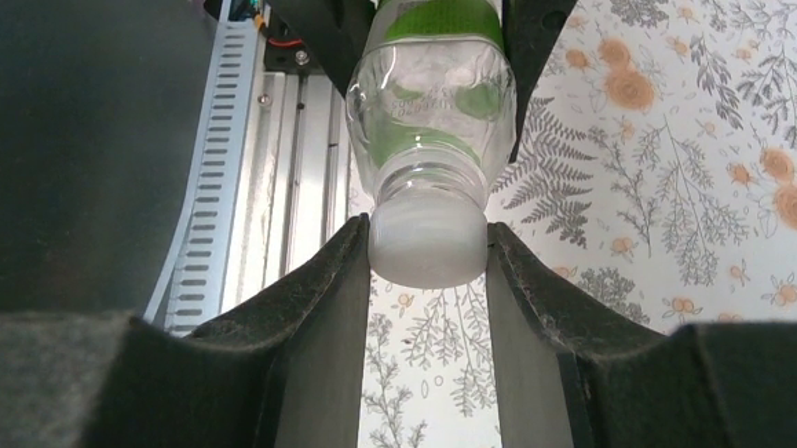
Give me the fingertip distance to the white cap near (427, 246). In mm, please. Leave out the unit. 14
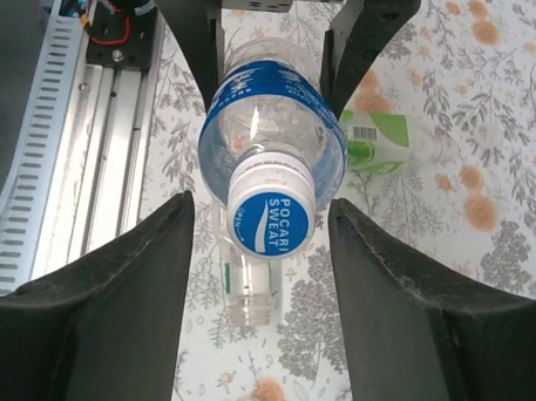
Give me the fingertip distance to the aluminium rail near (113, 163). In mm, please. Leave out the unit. 364
